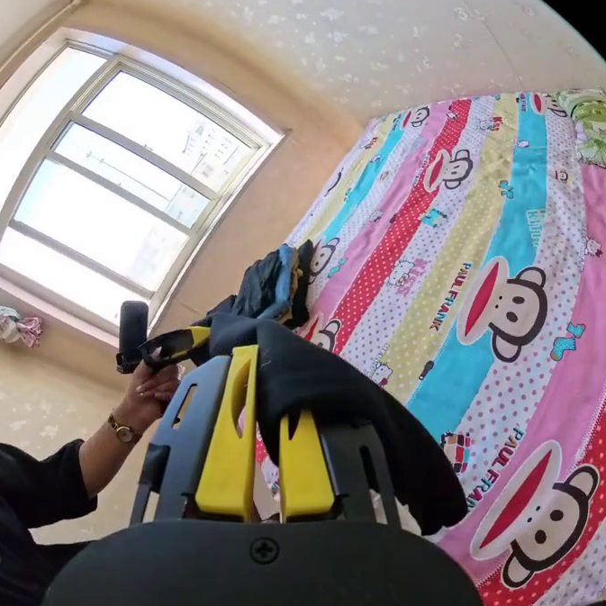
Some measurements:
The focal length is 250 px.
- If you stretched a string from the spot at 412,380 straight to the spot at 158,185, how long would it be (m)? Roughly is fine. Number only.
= 1.9
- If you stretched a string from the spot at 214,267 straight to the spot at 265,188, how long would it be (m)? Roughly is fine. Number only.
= 0.6
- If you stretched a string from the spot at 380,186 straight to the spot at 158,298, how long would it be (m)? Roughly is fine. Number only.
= 1.6
